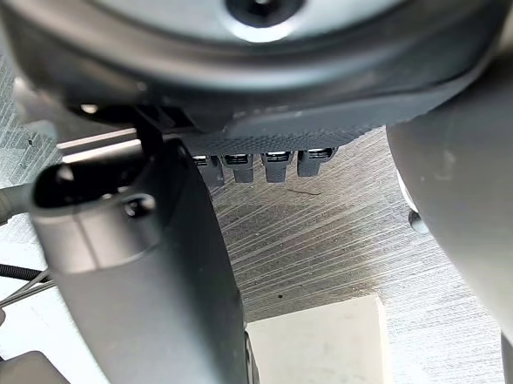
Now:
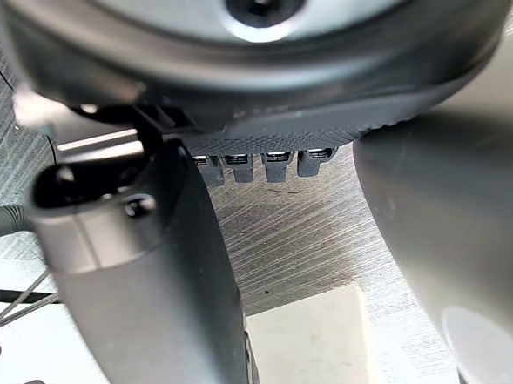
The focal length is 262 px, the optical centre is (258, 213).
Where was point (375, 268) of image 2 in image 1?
[398, 280]
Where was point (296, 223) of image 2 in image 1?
[315, 226]
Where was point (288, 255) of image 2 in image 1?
[305, 259]
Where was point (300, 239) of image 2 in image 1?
[318, 243]
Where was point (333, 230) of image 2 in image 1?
[354, 236]
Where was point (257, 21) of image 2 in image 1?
on the gripper
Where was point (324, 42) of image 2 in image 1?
on the gripper
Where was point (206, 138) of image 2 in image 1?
on the gripper
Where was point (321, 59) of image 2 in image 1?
on the gripper
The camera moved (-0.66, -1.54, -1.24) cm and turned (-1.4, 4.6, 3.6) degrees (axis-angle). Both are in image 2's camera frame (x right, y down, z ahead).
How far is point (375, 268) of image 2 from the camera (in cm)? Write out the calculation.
Match in image 1: (398, 280)
Lens distortion: small
Corrected for the turn = (398, 280) rotated by (1.4, -4.6, -3.6) degrees = (375, 263)
Shift in y = 263 - 268 = -5 px, too small to triangulate
Depth ≈ 68.3 cm
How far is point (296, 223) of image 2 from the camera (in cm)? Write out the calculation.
Match in image 1: (315, 226)
Lens distortion: small
Corrected for the turn = (315, 226) rotated by (1.4, -4.6, -3.6) degrees = (294, 217)
Shift in y = 217 - 223 = -6 px, too small to triangulate
Depth ≈ 64.0 cm
